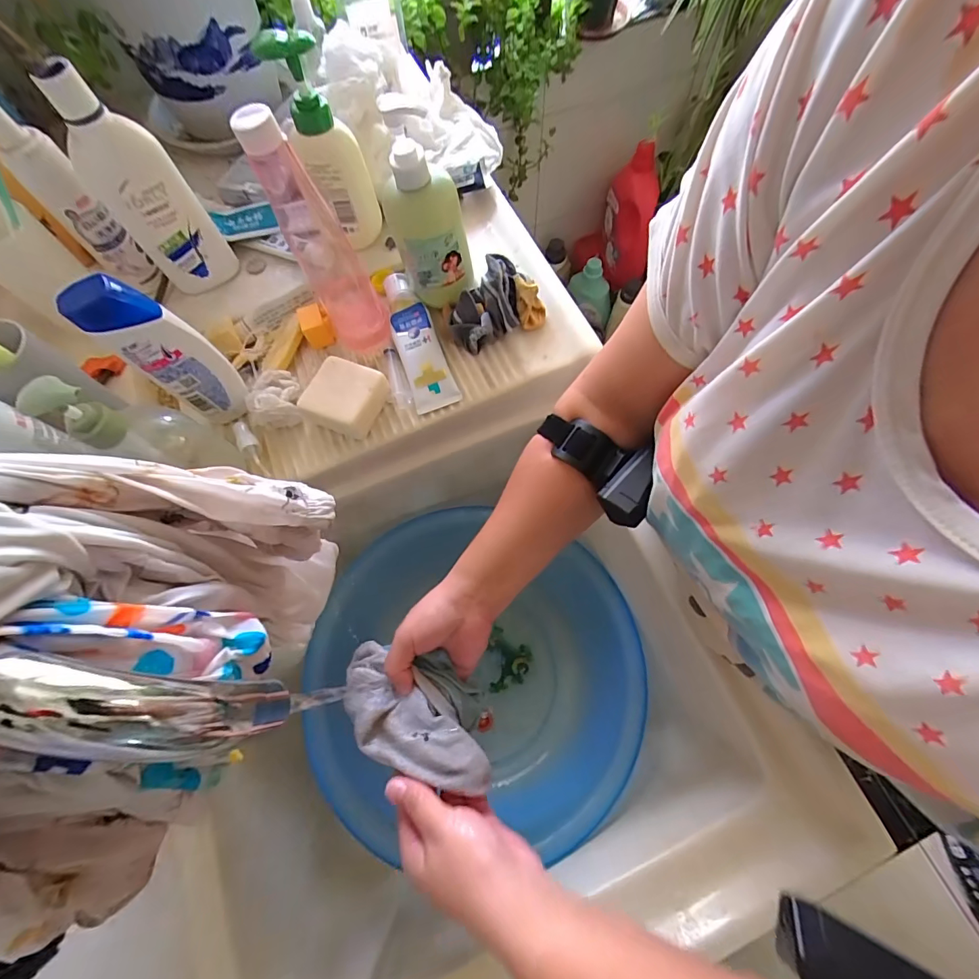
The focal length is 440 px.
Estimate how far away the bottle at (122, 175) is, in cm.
42.3
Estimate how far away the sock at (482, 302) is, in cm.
45.8
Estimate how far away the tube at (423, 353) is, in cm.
46.4
